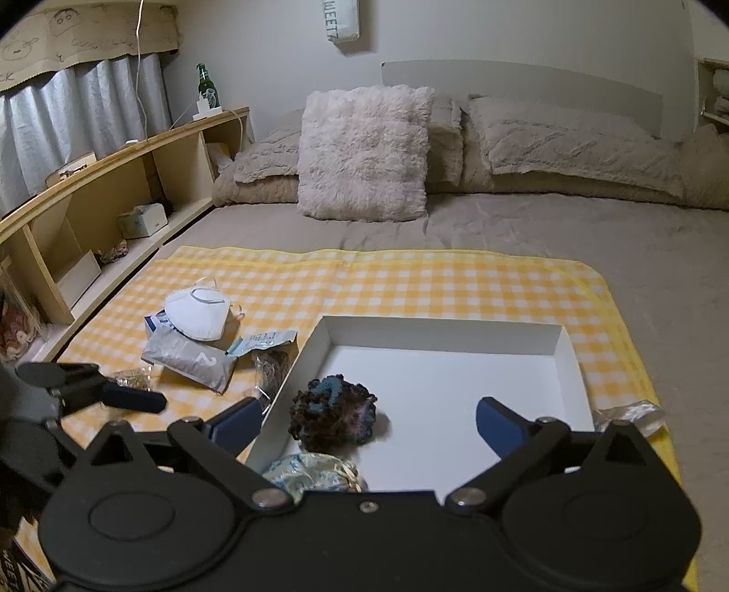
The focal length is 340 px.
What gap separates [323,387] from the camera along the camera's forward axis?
349 millimetres

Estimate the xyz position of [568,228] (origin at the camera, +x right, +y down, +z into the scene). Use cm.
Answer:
(45.2, -20.4, 67.5)

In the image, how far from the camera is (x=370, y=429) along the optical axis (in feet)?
1.11

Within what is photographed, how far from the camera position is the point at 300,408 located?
32.5 cm

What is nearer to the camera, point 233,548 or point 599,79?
point 233,548

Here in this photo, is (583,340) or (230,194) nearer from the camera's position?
(583,340)

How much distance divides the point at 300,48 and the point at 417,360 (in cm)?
123.1

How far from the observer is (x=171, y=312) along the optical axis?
47.7cm

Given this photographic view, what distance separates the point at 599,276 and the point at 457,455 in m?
0.43

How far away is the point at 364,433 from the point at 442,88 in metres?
1.18

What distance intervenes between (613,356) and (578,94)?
1.11 meters

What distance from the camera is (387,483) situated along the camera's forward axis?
0.30 metres

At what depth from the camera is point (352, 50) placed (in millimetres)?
952

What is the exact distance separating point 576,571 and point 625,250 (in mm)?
769

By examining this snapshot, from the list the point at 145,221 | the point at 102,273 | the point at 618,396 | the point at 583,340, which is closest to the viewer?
the point at 618,396

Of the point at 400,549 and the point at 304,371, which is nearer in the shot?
the point at 400,549

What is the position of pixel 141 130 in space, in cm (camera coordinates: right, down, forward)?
(-86.1, -69.2, 89.8)

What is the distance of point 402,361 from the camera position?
1.402ft

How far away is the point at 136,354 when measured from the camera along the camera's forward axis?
47.3 centimetres

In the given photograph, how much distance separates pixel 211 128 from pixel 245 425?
1.42 m

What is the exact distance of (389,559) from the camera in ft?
0.14

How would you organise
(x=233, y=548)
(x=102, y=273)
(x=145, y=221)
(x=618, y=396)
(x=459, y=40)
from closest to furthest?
(x=233, y=548), (x=618, y=396), (x=102, y=273), (x=145, y=221), (x=459, y=40)

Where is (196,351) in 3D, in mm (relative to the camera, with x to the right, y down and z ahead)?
(-253, 50, 436)
